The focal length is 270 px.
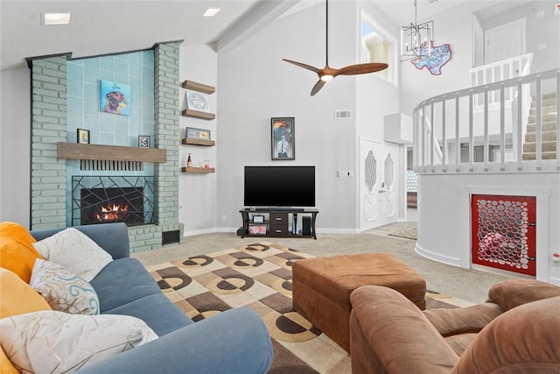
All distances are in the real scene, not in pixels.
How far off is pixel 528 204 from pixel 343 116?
3.32 metres

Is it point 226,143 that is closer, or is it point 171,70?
point 171,70

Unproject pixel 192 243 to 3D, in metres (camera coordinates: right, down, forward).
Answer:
(-1.42, 0.91, 4.41)

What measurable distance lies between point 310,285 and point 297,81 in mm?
4480

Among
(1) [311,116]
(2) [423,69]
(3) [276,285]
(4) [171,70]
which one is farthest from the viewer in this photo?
(2) [423,69]

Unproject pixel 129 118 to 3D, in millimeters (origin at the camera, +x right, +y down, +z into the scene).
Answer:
(-2377, -1075, 4277)

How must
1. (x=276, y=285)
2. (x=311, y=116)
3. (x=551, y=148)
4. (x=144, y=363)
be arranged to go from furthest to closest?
1. (x=311, y=116)
2. (x=551, y=148)
3. (x=276, y=285)
4. (x=144, y=363)

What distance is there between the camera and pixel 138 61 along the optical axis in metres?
4.36

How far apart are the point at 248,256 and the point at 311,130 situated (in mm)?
2909

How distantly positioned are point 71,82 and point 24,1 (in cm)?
188

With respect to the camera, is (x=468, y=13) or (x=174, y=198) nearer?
(x=174, y=198)

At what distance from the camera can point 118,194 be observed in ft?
13.6

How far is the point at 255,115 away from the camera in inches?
213

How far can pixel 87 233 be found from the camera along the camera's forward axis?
2.12 metres

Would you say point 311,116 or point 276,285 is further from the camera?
point 311,116

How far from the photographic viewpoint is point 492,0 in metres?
5.99

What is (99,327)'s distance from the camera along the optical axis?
28.5 inches

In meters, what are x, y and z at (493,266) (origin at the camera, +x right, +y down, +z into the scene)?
(2.39, 0.89, 3.04)

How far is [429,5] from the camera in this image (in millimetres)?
6320

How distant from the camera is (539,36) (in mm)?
5789

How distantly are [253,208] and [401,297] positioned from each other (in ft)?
13.3

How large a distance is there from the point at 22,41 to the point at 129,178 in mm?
2017

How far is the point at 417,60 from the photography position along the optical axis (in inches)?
260
